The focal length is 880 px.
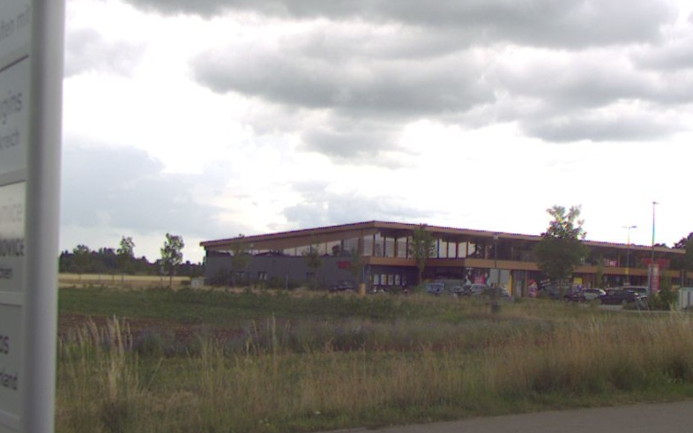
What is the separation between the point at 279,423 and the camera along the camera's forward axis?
819 centimetres

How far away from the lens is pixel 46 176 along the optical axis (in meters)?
2.22

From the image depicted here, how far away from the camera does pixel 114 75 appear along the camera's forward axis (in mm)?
2315

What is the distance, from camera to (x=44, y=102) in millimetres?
2281

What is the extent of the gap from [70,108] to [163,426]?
20.9 ft

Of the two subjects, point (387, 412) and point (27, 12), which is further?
point (387, 412)

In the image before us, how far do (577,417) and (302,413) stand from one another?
9.86 ft

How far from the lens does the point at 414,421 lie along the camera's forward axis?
8.87 metres

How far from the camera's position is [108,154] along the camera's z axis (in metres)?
2.39

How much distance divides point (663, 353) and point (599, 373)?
1.75 meters

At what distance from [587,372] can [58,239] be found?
34.7 feet

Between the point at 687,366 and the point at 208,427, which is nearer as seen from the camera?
the point at 208,427

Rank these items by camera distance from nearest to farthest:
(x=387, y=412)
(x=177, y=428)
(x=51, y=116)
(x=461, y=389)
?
1. (x=51, y=116)
2. (x=177, y=428)
3. (x=387, y=412)
4. (x=461, y=389)

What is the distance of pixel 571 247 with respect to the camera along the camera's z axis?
6104cm

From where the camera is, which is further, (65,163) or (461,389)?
(461,389)

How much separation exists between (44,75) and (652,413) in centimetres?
915

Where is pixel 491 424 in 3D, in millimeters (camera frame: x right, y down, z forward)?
(1471, 2047, 8901)

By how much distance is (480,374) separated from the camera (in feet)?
35.2

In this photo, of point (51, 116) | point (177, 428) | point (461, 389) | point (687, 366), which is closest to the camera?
point (51, 116)

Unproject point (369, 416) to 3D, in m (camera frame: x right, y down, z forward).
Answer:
(0.23, 1.98, 8.86)

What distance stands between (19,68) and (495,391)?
30.1 ft

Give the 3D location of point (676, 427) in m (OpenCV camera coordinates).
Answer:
(3.30, 2.04, 8.85)

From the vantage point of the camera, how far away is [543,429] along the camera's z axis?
8.43m
